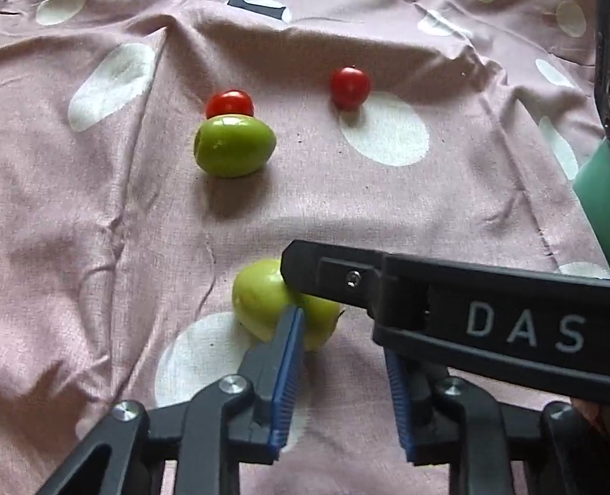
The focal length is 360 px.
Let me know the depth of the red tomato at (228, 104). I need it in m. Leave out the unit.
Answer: 0.186
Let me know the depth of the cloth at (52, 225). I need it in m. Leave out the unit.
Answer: 0.144
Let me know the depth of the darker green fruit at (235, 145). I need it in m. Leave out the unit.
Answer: 0.169
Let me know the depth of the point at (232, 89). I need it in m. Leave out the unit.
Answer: 0.212
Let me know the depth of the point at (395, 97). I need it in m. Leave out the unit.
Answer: 0.247
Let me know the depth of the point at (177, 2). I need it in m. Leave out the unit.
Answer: 0.220
